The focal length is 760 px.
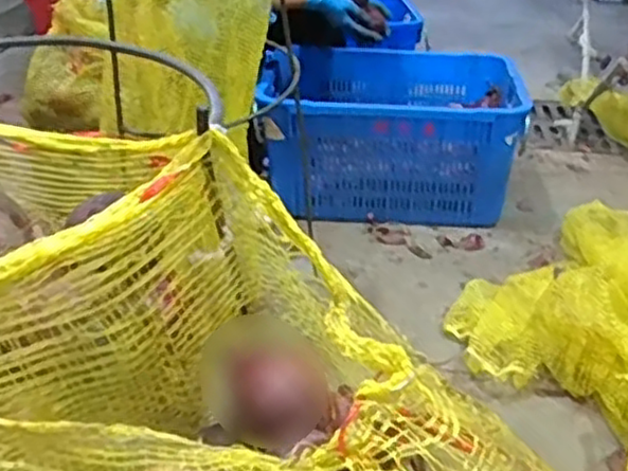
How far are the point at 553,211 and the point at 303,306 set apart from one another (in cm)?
151.7

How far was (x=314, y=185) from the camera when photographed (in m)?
1.75

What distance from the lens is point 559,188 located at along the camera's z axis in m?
2.05

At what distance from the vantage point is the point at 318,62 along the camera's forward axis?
2032 millimetres

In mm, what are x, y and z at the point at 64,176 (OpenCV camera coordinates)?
(-190, -46, 597)

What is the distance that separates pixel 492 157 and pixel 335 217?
39.3cm

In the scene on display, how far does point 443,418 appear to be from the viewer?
43.2cm

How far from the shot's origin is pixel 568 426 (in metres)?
1.22

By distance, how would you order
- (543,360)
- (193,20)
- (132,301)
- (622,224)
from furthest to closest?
1. (622,224)
2. (543,360)
3. (193,20)
4. (132,301)

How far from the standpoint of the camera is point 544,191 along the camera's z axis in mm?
2033

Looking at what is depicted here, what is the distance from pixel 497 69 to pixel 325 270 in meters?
1.65

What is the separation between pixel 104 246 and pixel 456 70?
172.6 cm

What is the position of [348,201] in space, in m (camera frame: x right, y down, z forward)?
(0.083, -0.080, 1.776)

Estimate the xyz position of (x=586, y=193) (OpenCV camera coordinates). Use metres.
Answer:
(0.739, -0.114, 2.005)

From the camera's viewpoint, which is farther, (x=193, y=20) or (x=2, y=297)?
(x=193, y=20)

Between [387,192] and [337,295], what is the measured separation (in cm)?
130.5

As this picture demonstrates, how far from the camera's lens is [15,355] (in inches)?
17.07

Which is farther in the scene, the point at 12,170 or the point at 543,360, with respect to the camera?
the point at 543,360

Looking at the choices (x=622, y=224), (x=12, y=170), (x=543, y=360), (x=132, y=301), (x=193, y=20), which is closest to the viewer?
(x=132, y=301)

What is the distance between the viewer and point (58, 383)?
1.485 feet

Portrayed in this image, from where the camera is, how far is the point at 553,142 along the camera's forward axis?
7.654 feet

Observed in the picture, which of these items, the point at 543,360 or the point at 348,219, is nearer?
the point at 543,360

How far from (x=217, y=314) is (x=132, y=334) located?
0.258ft
